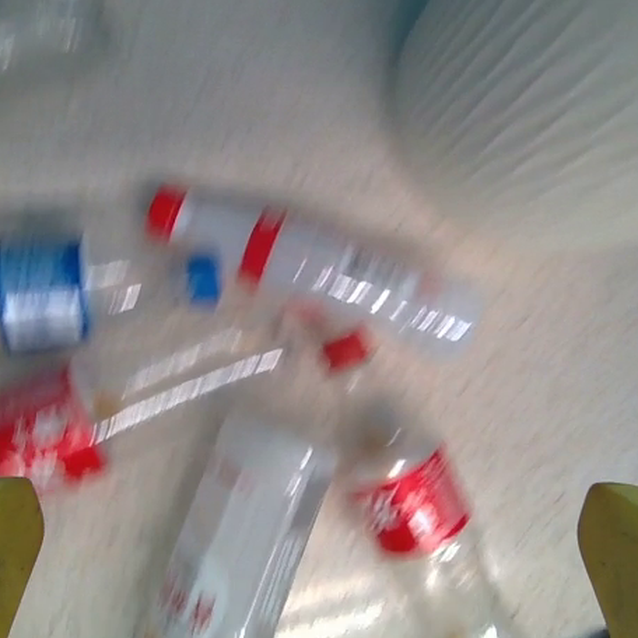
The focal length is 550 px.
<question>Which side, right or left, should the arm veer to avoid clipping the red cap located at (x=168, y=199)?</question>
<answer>right</answer>
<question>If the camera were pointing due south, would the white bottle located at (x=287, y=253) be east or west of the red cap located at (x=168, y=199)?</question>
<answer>west</answer>
